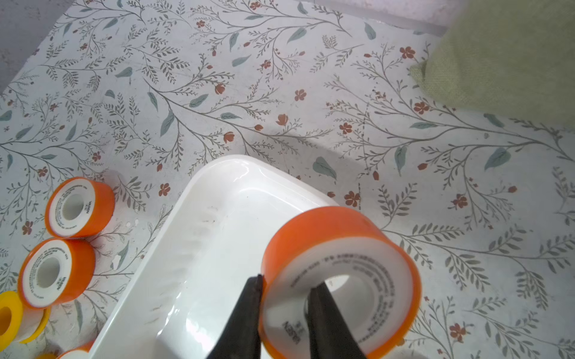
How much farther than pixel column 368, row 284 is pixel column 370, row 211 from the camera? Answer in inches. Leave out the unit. 5.3
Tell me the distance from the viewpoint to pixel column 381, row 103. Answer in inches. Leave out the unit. 9.9
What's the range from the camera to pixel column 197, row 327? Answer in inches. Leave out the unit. 8.5
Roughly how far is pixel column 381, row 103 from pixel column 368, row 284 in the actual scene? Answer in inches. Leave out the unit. 8.9
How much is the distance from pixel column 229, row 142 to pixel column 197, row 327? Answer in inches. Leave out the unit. 8.0
